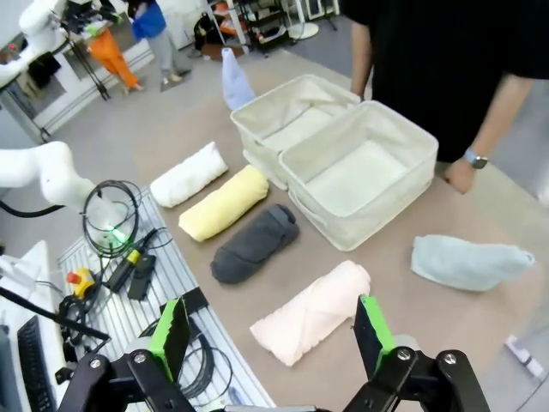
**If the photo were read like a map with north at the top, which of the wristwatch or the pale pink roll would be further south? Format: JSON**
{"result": "the pale pink roll"}

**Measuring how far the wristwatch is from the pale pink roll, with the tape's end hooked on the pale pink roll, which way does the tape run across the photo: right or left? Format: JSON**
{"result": "right"}

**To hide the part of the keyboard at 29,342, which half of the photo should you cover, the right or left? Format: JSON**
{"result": "left"}

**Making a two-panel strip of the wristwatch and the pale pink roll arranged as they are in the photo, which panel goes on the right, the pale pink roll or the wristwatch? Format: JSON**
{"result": "the wristwatch"}

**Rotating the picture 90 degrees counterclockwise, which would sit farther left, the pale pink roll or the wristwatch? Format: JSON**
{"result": "the wristwatch"}

